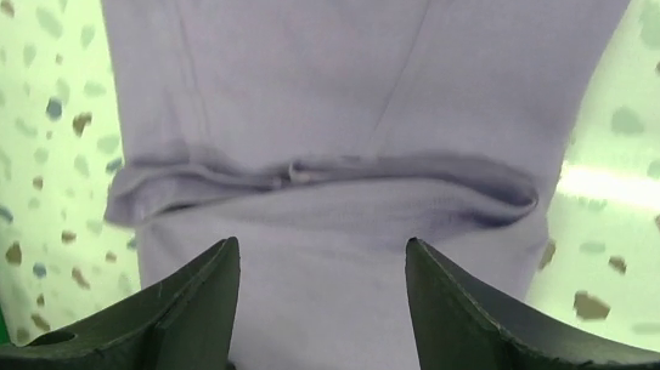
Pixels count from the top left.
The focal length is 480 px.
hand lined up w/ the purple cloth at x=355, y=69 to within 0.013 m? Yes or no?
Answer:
no
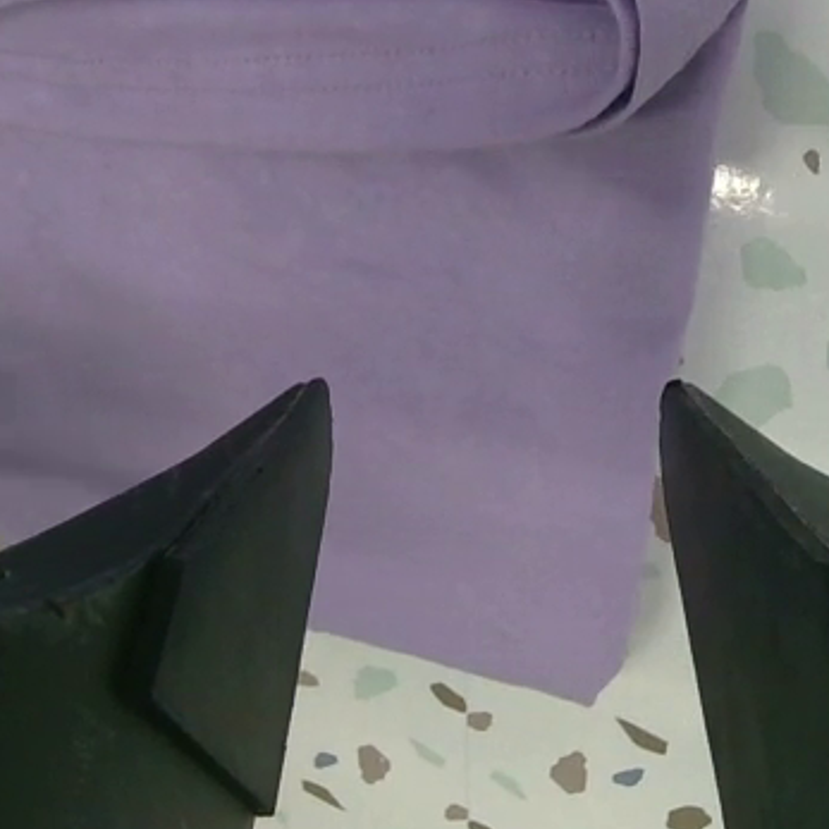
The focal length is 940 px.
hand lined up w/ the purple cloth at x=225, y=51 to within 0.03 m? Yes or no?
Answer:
no
